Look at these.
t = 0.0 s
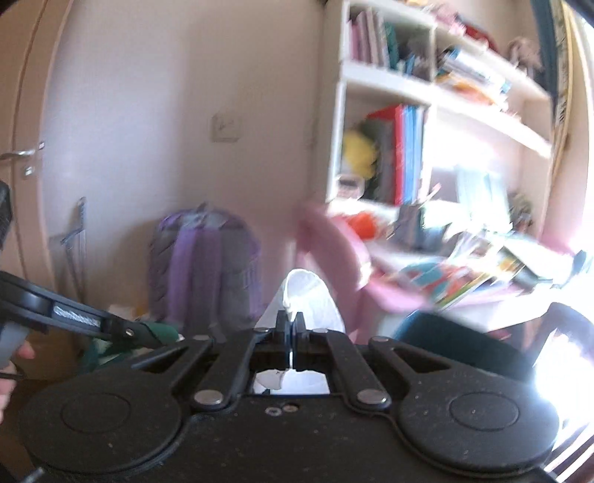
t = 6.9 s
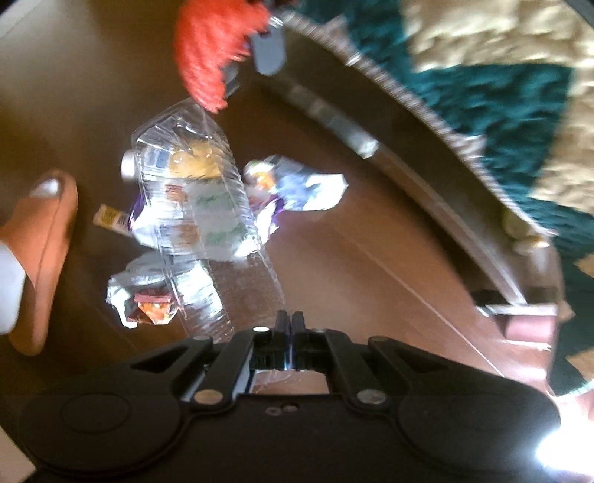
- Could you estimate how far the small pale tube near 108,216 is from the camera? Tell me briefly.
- Maybe 30.7 cm.
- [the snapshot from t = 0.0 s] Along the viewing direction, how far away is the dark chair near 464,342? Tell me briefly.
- 34.1 cm or so.
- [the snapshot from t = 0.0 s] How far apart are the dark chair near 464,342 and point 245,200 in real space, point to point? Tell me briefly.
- Straight line: 73.0 cm.
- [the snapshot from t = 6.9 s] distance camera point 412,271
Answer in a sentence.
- It's about 38.7 cm away.
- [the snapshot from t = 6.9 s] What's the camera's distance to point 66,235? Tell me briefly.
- 27.8 cm.
